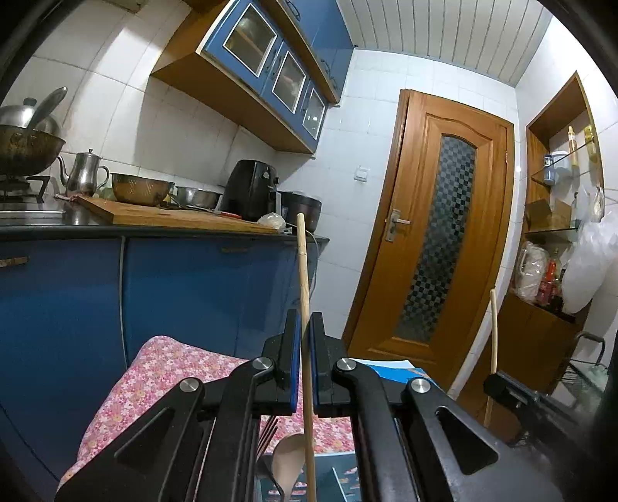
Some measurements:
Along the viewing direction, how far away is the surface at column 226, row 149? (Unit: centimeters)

around 115.0 centimeters

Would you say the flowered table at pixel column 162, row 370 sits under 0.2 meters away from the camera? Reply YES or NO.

NO

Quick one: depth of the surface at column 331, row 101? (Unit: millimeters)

around 1399 millimeters

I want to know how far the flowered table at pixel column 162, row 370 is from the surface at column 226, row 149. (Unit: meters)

around 1.174 meters

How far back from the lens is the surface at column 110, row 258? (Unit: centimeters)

around 32.1 centimeters

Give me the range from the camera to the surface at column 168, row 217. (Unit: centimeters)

around 42.1 centimeters

